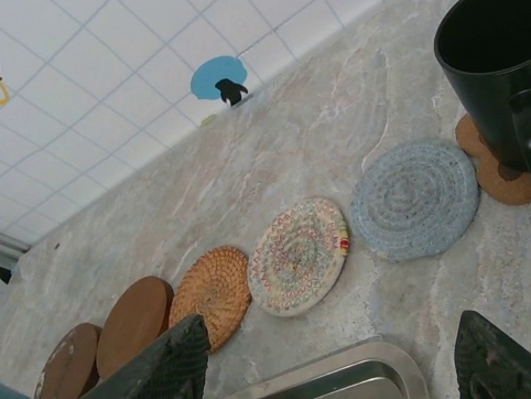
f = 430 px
Question: If a hook dragged the blue-grey coaster seen at (414,200) horizontally until it lined up with the picture's centre, would it move left or right?
[1] right [2] left
Answer: [2] left

Question: Suppose a toy car drives from the black mug straight to the photo's left side. Does it have to cross the middle of the photo?
[1] no [2] yes
Answer: [2] yes

